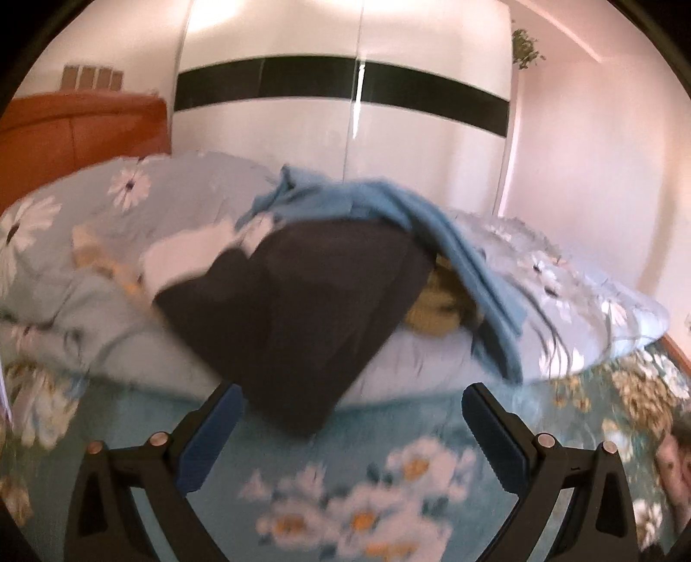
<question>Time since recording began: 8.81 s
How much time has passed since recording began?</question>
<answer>8.81 s have passed since recording began.</answer>
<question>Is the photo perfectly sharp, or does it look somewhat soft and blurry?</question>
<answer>It looks somewhat soft and blurry.</answer>
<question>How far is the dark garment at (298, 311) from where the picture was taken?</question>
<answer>Approximately 22 centimeters</answer>
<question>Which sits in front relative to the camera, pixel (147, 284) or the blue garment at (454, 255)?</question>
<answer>Pixel (147, 284)</answer>
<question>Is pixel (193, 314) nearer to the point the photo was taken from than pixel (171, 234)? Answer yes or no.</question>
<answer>Yes</answer>
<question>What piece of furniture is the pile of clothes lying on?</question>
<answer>A bed</answer>
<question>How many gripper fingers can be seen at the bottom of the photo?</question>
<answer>Two</answer>
